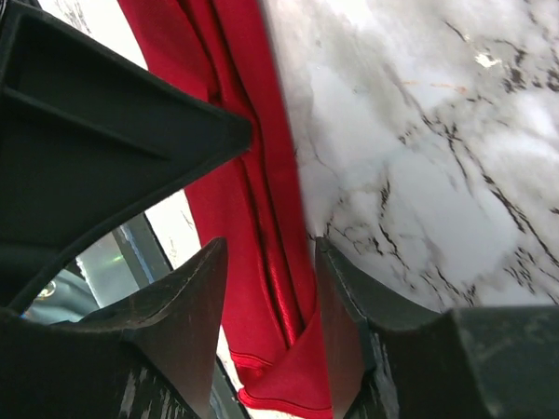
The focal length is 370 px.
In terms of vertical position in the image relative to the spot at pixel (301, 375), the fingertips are further up.
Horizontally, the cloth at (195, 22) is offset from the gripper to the left.
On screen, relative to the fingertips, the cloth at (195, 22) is higher.
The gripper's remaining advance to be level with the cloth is 57 mm.
